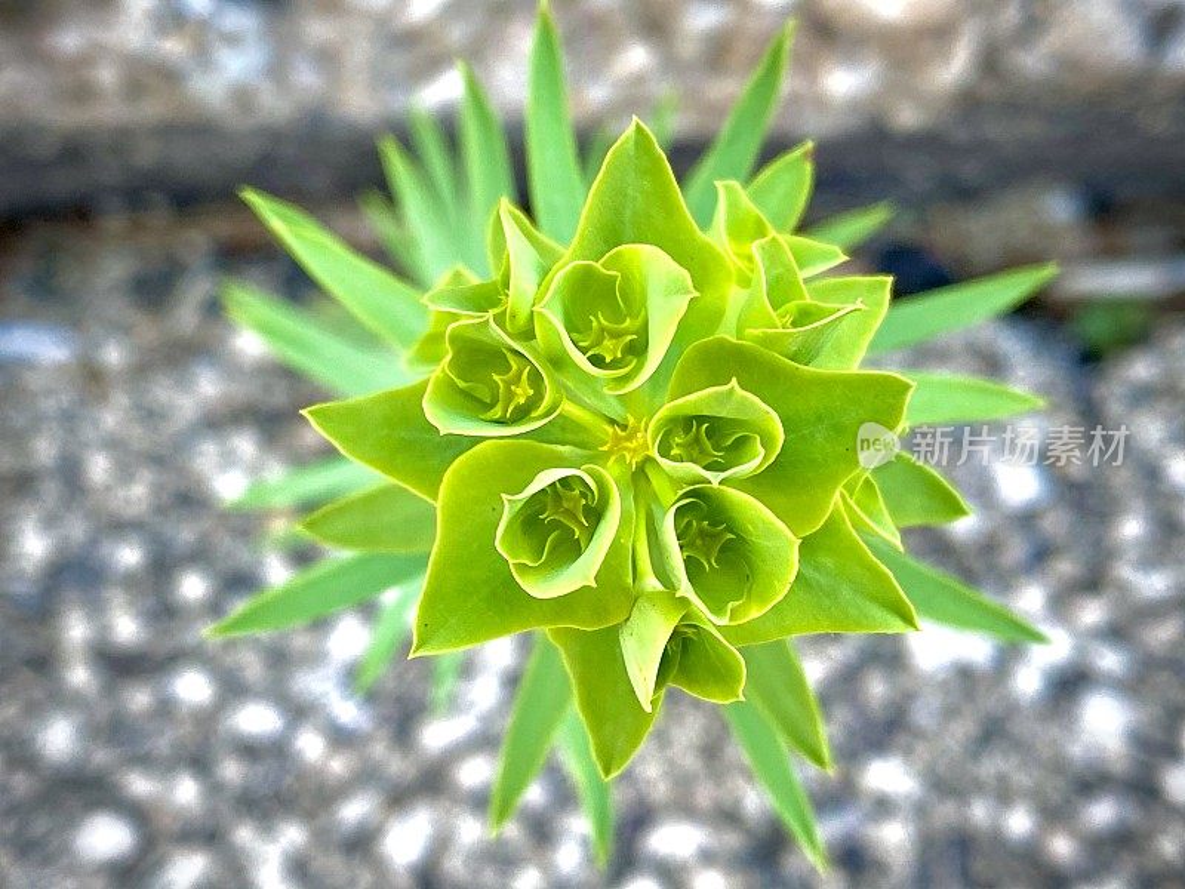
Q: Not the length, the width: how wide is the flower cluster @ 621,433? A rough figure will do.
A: 68 millimeters.
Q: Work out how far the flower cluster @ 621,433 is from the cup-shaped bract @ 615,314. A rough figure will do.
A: 10 millimeters.
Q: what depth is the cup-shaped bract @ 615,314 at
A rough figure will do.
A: 132 millimeters.
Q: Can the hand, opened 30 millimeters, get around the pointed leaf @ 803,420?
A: Yes.
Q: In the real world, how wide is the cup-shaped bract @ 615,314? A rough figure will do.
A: 13 millimeters.
